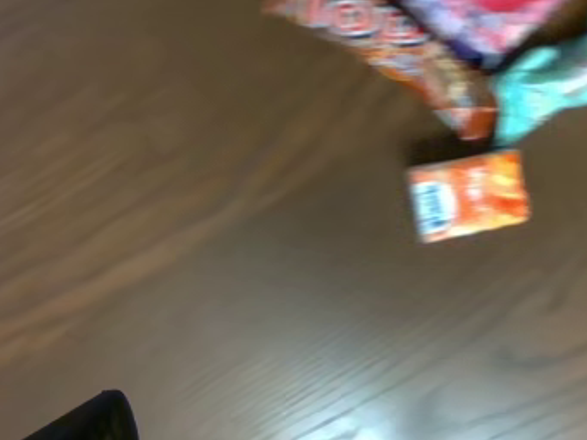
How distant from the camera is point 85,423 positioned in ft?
0.288

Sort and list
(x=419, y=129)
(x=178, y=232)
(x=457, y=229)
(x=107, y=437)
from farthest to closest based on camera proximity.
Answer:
1. (x=178, y=232)
2. (x=419, y=129)
3. (x=457, y=229)
4. (x=107, y=437)

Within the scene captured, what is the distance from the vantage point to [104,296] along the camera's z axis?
16.82 inches

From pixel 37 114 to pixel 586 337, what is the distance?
16.79 inches

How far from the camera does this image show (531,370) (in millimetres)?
392

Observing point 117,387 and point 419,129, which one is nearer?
point 419,129

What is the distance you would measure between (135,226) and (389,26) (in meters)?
0.225

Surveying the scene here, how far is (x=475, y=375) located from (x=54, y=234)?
0.321m

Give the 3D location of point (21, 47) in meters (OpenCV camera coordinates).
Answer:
(-0.184, -0.120, 0.422)

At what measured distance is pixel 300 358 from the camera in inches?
16.26

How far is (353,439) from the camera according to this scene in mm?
412

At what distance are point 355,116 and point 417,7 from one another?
8.6 cm

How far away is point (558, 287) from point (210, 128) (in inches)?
10.92

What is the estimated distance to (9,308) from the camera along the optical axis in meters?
0.436

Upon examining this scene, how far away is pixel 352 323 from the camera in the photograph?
40.6 centimetres

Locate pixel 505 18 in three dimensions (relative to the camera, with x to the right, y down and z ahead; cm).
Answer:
(13.1, -12.5, 32.8)

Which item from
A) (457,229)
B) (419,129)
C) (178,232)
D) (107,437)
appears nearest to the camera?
(107,437)

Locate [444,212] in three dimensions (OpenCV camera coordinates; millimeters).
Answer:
(102, -5, 364)

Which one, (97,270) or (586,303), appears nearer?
(586,303)

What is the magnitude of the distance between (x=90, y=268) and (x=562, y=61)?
356 mm

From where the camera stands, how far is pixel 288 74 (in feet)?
1.314

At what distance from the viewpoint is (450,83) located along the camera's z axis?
0.360 meters

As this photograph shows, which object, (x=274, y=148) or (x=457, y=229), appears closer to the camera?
(x=457, y=229)
